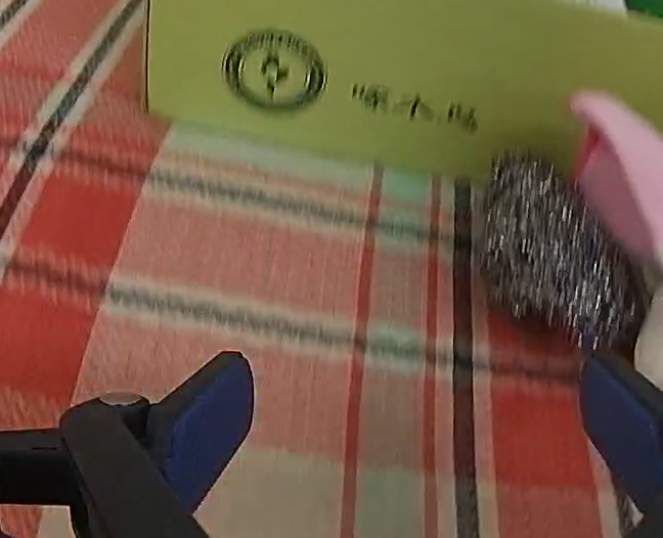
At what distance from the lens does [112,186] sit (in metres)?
0.250

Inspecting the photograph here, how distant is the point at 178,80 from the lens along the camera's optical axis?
10.17 inches

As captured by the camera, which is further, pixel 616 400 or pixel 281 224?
pixel 281 224

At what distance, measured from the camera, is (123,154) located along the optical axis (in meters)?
0.260

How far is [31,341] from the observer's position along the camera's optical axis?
210 mm

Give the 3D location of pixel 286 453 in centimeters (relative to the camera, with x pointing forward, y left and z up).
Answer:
(20.5, 1.3, -5.1)

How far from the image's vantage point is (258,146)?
10.83 inches

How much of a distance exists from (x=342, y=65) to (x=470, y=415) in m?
0.120

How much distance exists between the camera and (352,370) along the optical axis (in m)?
0.226

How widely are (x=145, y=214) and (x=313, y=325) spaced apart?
0.067 metres

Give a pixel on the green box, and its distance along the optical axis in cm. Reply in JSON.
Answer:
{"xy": [428, 60], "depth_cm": 24.1}

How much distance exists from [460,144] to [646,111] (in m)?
0.068

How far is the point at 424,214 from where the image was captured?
271 millimetres

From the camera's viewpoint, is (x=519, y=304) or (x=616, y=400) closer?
(x=616, y=400)

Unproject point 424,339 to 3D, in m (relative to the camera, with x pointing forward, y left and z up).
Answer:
(0.238, -0.029, -0.022)

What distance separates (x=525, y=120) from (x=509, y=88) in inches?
0.62

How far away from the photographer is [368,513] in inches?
7.81

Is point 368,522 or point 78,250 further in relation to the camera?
point 78,250
